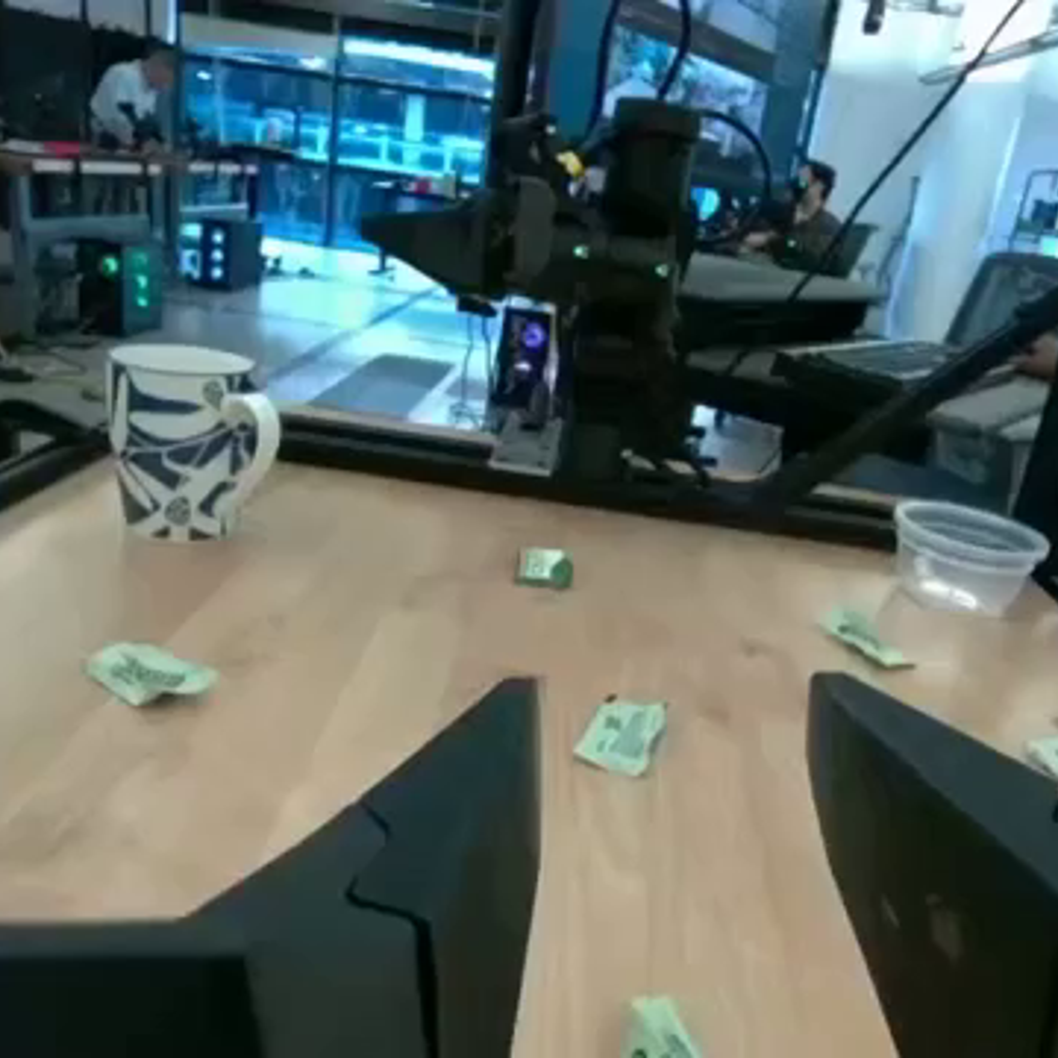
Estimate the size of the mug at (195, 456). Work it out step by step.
Actual size ≈ 11.5 cm
Endpoints: (195, 348), (195, 539)
Apparent size = 539 - 348 = 191 px
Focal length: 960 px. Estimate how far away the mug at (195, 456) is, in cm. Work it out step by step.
Distance = focal length × actual size / apparent size = 960 × 11.5 / 191 = 57.8 cm
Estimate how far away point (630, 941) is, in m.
0.32
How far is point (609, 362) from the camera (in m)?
0.73
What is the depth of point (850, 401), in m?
1.13
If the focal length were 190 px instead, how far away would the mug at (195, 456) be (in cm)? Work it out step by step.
Distance = focal length × actual size / apparent size = 190 × 11.5 / 191 = 11.4 cm
